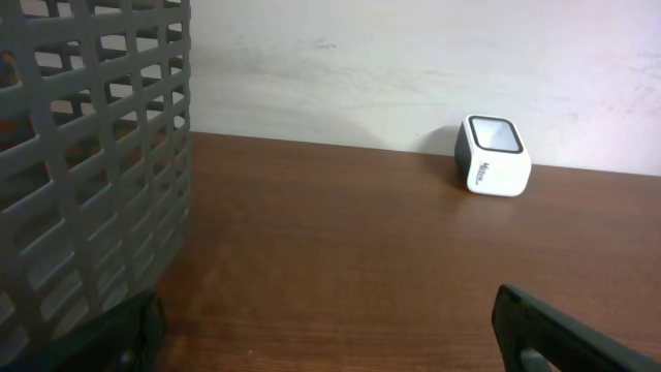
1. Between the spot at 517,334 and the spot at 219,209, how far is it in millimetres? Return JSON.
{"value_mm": 389}
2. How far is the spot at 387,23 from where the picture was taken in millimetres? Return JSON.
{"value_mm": 528}
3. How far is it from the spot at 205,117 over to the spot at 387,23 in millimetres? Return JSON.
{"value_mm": 359}
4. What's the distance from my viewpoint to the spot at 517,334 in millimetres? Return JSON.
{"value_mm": 84}
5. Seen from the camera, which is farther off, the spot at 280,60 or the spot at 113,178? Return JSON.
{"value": "spot at 280,60"}
